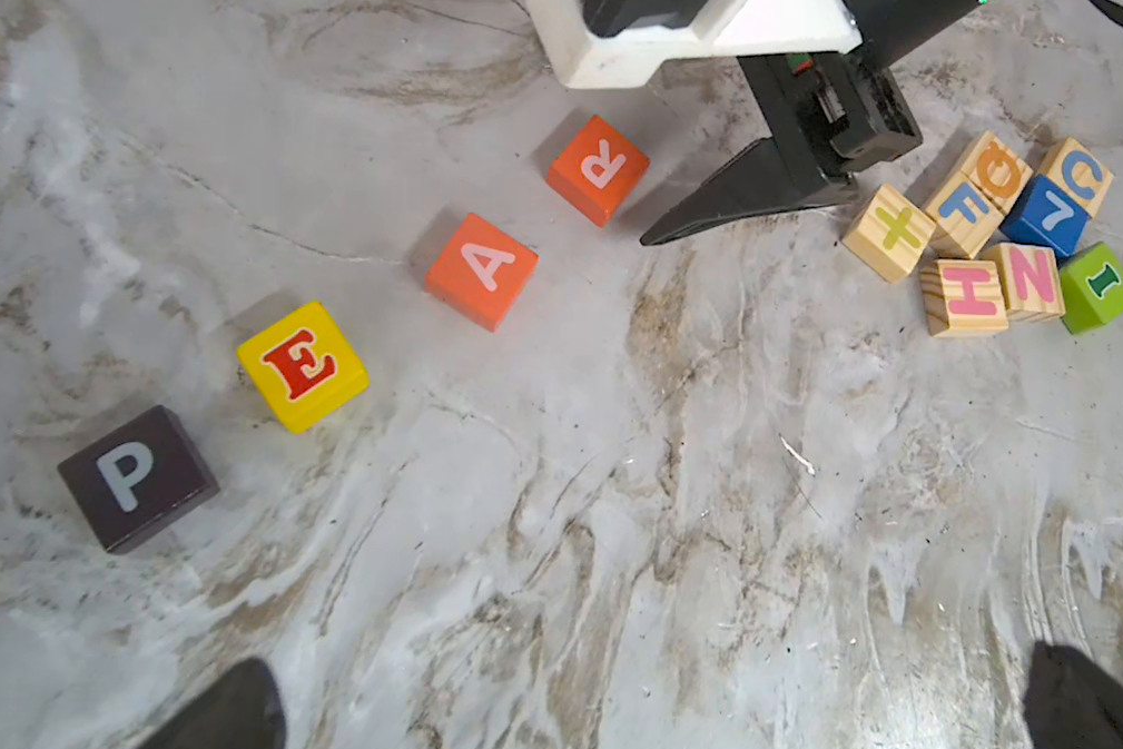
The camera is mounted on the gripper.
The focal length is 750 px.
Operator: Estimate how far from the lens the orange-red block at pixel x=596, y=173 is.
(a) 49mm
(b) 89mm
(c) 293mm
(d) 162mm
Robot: (c)
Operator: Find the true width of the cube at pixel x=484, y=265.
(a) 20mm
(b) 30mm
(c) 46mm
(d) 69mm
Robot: (b)
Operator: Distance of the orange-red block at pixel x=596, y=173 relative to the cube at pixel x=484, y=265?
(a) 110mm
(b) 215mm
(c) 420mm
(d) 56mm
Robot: (d)
